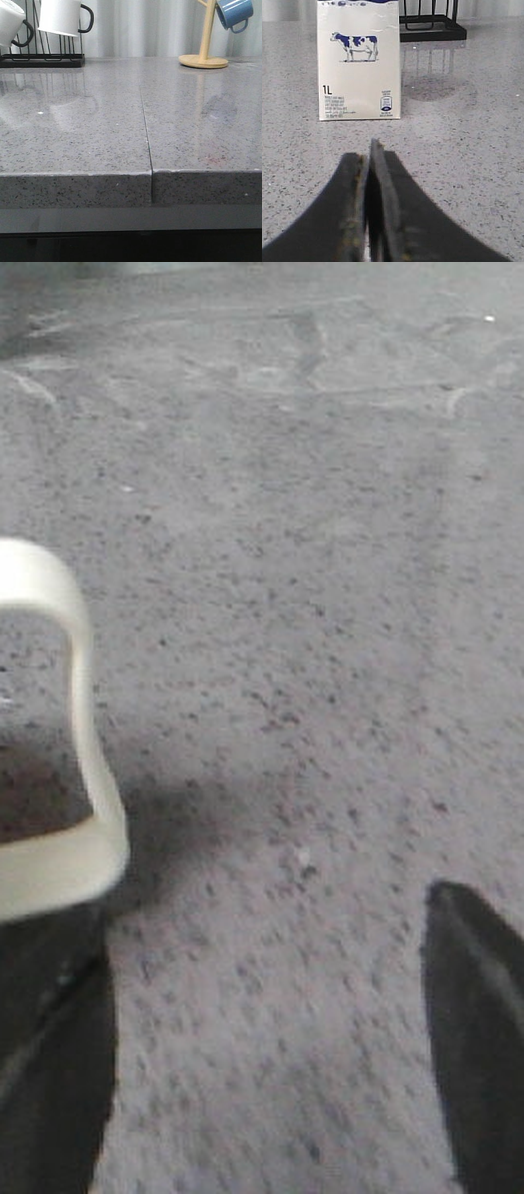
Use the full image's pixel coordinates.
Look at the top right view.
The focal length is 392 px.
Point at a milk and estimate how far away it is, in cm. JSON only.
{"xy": [356, 17], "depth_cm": 31.4}
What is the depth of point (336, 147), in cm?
31.5
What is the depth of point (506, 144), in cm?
31.7
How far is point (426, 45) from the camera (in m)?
0.59
